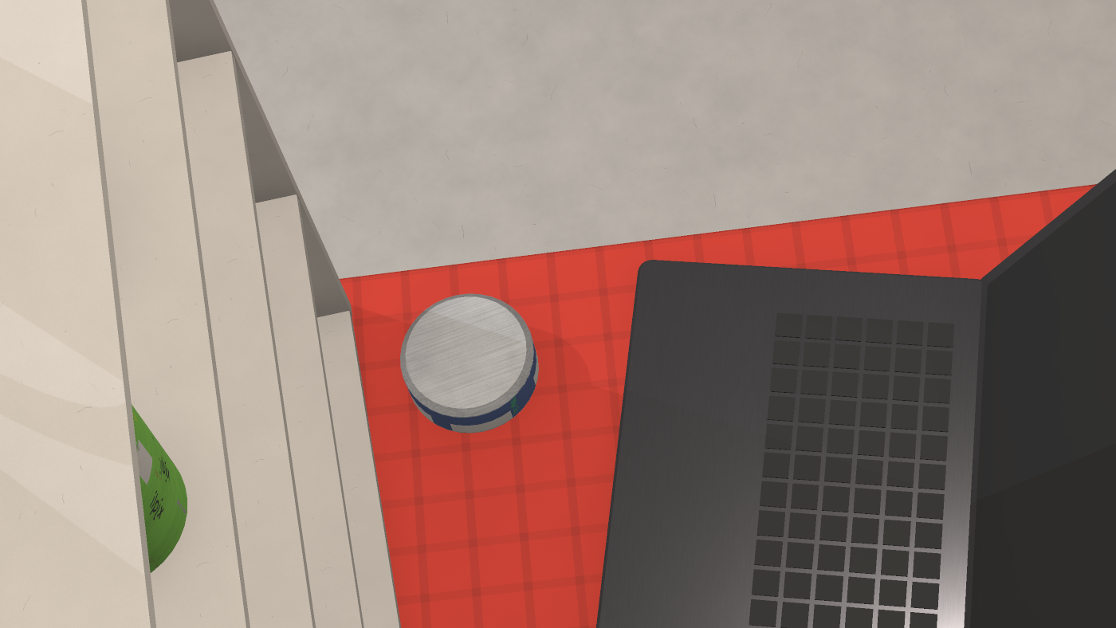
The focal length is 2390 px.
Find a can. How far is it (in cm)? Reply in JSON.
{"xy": [469, 363], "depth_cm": 149.6}
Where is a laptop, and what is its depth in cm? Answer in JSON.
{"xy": [872, 444], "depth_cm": 146.7}
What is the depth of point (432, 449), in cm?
151.3
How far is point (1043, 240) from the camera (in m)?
1.429
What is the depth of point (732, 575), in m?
1.443
